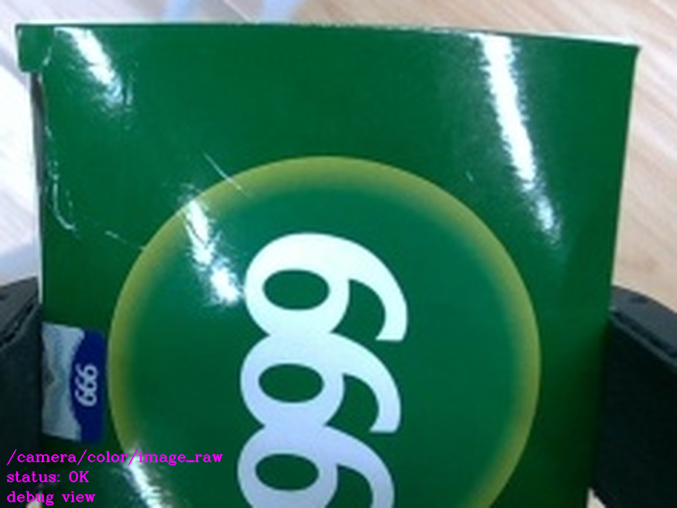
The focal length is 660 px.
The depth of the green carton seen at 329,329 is 0.080 metres.
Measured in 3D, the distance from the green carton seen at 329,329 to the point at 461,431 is 0.021 metres.
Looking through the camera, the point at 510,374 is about 0.084 metres away.
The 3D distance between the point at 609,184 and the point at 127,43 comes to 0.060 metres.
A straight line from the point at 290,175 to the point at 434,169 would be 0.017 metres long.
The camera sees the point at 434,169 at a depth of 0.080 metres.
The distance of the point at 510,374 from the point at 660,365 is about 0.016 metres.
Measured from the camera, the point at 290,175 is 0.079 metres away.
